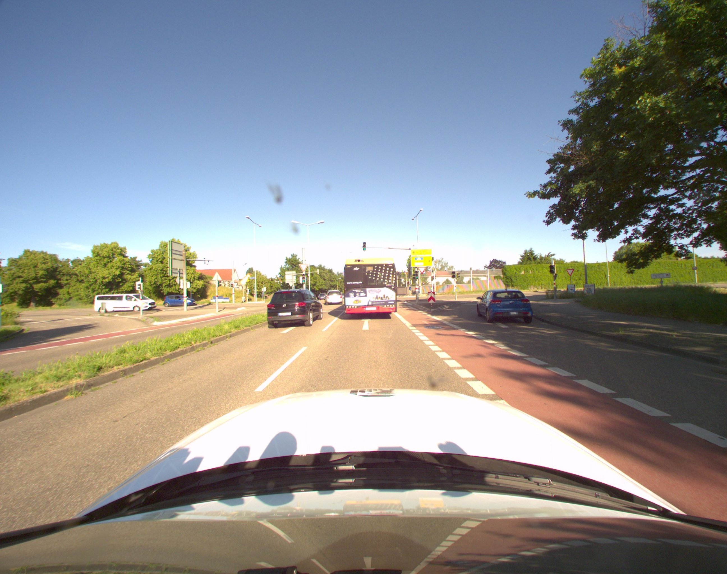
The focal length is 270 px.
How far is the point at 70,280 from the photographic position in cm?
5314

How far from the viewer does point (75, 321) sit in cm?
2115

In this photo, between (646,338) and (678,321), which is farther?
(678,321)

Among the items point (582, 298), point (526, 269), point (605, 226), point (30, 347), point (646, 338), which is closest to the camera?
point (646, 338)

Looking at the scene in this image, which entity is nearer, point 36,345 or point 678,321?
point 678,321

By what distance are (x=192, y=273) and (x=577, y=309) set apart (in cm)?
6059

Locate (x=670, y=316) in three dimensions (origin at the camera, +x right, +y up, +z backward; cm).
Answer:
(1106, -113, -996)

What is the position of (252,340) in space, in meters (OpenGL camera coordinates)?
(-3.81, -1.79, -8.94)

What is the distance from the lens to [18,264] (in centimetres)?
4899

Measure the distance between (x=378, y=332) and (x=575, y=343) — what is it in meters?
5.57

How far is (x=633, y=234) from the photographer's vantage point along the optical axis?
1254cm

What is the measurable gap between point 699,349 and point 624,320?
15.9ft

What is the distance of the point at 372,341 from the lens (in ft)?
25.9

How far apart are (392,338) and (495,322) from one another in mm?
5942

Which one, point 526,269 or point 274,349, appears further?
point 526,269

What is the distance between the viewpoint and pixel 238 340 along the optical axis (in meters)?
9.07

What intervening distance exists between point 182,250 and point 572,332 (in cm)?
3234

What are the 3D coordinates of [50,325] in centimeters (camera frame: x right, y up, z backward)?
(-2225, -280, -1905)

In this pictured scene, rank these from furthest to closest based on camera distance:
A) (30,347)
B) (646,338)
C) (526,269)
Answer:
1. (526,269)
2. (30,347)
3. (646,338)

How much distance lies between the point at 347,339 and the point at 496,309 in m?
6.51

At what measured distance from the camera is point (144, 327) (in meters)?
15.4

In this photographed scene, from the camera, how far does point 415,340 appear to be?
7961 mm

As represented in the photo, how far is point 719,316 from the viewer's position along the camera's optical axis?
8579 millimetres
